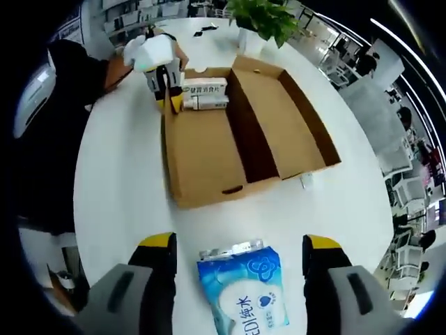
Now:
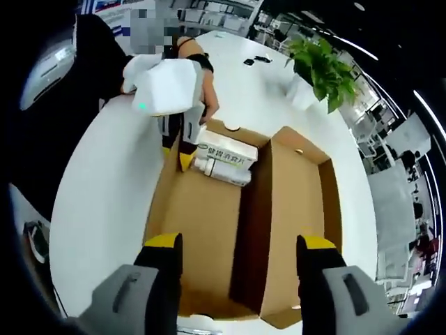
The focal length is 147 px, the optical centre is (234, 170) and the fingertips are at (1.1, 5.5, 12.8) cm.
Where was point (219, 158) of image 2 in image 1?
[200, 94]
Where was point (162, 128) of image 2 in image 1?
[153, 87]
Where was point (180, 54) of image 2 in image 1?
[155, 33]
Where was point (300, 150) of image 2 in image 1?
[257, 69]
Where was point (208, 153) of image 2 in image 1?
[191, 93]
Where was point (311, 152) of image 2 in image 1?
[267, 69]
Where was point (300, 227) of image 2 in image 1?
[285, 122]
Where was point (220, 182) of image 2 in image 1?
[208, 111]
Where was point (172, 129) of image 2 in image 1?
[161, 84]
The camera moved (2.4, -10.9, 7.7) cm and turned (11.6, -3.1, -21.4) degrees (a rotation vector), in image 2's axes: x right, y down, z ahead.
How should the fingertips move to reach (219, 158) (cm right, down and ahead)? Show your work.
Same point in image 1: (200, 94)
Lens distortion: too large to triangulate
Depth ≈ 27.1 cm
Right of the camera = (x - centre x) * depth / focal length = (219 - 234) * 27.1 / 147 = -2.8 cm
Down from the camera = (y - centre y) * depth / focal length = (158 - 170) * 27.1 / 147 = -2.2 cm
From the fingertips = (right, down, depth) - fingertips = (-2.8, -2.2, 27.1) - (1.1, 5.5, 12.8) = (-3.9, -7.7, 14.3) cm
Between the fingers? no
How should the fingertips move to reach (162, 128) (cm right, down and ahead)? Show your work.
Same point in image 1: (153, 87)
Lens distortion: too large to triangulate
Depth ≈ 21.4 cm
Right of the camera ≈ -11.8 cm
Down from the camera ≈ -6.9 cm
From the fingertips = (right, down, depth) - fingertips = (-11.8, -6.9, 21.4) - (1.1, 5.5, 12.8) = (-12.9, -12.4, 8.6) cm
Between the fingers? no
